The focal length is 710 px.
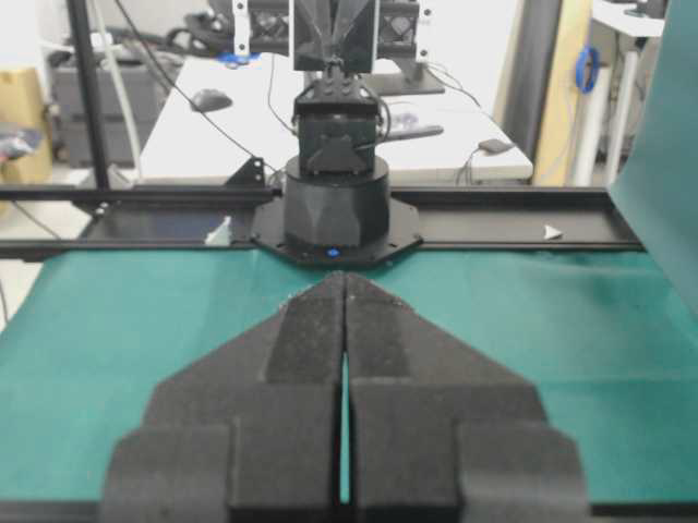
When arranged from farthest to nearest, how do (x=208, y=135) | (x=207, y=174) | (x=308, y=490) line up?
(x=208, y=135) > (x=207, y=174) > (x=308, y=490)

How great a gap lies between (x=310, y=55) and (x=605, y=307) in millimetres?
388

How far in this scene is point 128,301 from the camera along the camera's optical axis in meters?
0.71

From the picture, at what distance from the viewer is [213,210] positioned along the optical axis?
2.987 feet

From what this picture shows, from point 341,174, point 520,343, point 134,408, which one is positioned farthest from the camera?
point 341,174

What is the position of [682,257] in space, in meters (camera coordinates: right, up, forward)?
(0.319, 0.014, 0.670)

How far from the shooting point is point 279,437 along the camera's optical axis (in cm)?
8.3

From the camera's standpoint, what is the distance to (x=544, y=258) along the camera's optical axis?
812 mm

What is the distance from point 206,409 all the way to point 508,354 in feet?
1.93

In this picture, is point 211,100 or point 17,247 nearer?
point 17,247

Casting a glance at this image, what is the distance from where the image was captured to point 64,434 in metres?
0.54

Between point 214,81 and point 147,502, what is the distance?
153.6cm

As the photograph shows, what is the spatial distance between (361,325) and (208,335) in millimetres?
558

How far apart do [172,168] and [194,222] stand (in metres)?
0.24

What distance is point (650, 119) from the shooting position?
70.4 cm

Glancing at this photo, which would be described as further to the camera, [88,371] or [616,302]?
[616,302]

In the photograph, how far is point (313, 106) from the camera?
0.70 m

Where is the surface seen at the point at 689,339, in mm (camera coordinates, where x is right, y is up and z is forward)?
(328, -64, 674)

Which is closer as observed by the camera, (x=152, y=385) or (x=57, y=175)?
(x=152, y=385)

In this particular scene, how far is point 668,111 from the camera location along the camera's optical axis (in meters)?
0.67

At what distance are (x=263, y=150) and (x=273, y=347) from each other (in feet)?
3.49

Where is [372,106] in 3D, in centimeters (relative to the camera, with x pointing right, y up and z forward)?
(2.8, 16.6, 70.7)

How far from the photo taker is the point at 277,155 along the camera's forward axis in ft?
3.69
